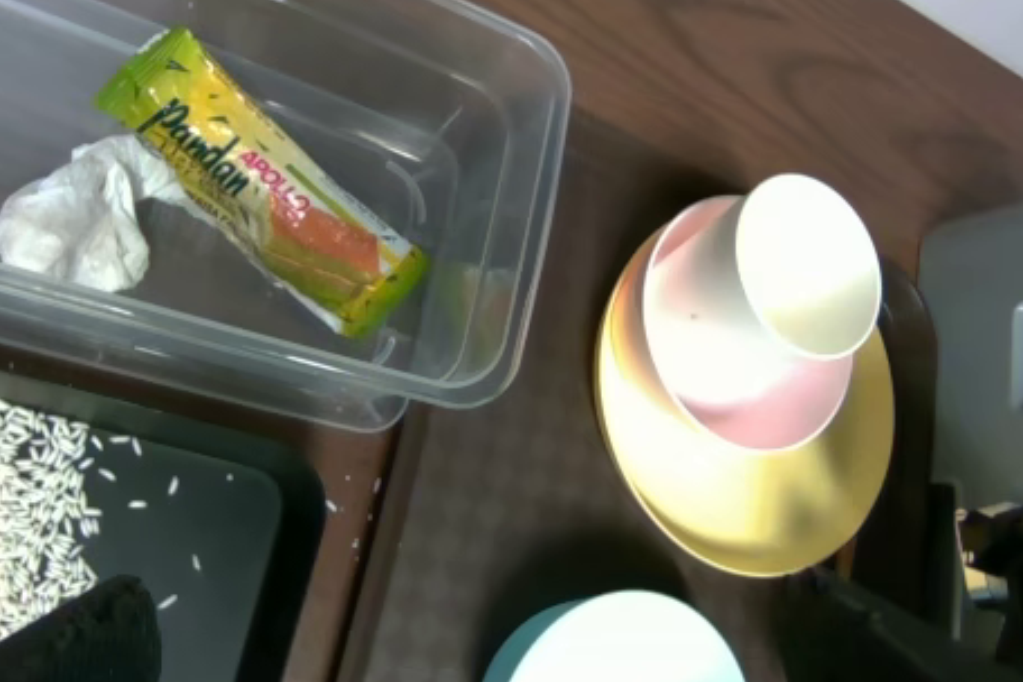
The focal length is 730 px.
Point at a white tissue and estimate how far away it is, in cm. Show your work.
Position in the image: (66, 232)
Edge pixels: (55, 172), (136, 282)
Size in the image = √((136 - 55)² + (282 - 172)²) = 137 px
True size ≈ 4.7 cm
Distance from the camera = focal length · true size / size in the image = 730 · 4.7 / 137 = 25.0 cm
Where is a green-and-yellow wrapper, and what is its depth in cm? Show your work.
Position in the image: (310, 236)
Edge pixels: (130, 60), (391, 308)
Size in the image = √((391 - 130)² + (308 - 60)²) = 360 px
True size ≈ 13.4 cm
Distance from the camera = focal length · true size / size in the image = 730 · 13.4 / 360 = 27.2 cm
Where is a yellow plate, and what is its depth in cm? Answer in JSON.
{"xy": [759, 510], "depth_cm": 37.3}
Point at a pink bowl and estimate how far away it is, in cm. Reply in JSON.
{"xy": [763, 395], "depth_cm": 36.2}
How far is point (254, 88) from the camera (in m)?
0.311
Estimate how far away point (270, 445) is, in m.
0.293
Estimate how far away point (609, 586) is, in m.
0.341
